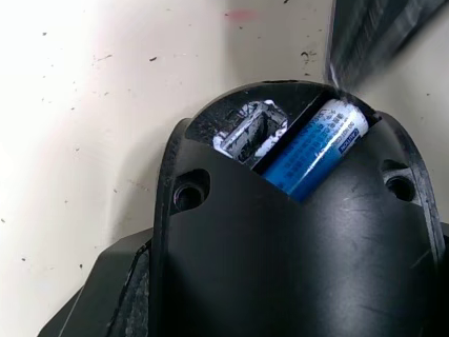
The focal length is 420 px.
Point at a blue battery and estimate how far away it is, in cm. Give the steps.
Location: (327, 137)
Edge pixels: (300, 133), (336, 165)
Apparent span = sqrt((336 - 300)**2 + (165 - 133)**2) = 48 px
Physical span ~ 1.0 cm
Depth = focal length * physical span / apparent span = 420 * 1.0 / 48 = 8.8 cm
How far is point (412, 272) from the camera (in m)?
0.075
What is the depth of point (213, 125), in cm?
9.1
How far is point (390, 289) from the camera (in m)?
0.074
